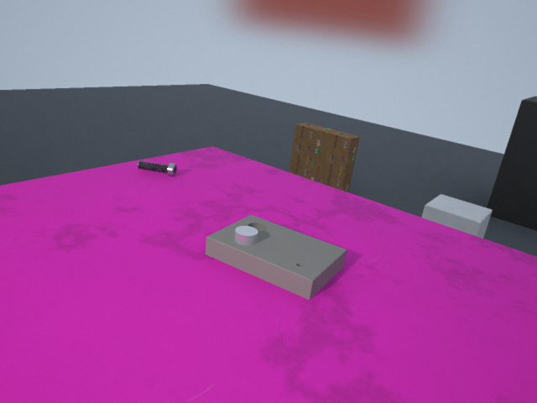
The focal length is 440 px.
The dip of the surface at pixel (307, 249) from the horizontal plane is 0°.
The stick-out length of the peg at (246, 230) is 0.9 cm.
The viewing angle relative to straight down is 69°.
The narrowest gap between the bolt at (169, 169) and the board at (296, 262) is 15.0 cm.
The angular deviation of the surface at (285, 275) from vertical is 1°.
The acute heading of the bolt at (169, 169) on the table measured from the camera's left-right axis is 8°.
